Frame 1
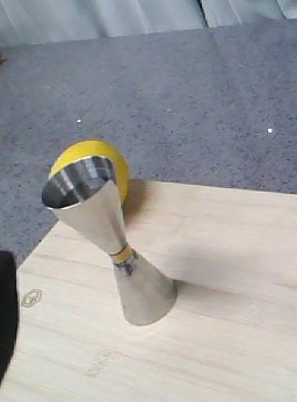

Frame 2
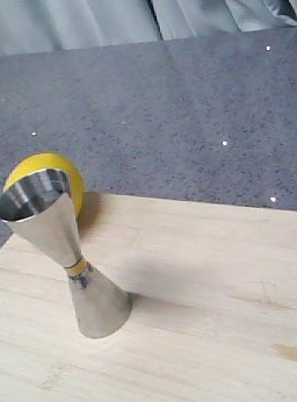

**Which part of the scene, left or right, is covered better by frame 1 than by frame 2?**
left

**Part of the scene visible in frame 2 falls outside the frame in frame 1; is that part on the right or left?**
right

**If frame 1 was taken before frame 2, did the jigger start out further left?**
no

